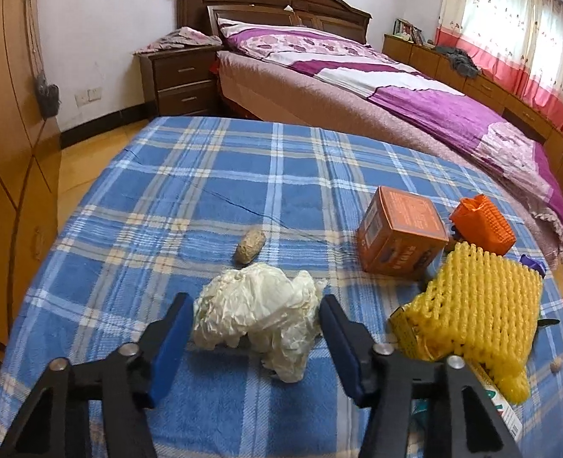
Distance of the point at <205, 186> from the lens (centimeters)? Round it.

about 22 cm

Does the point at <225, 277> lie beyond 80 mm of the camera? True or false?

true

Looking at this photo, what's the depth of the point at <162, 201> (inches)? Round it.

about 8 in

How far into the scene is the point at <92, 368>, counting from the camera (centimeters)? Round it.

about 6 cm

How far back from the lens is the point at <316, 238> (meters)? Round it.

about 0.19 m

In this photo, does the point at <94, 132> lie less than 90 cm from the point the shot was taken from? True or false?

false

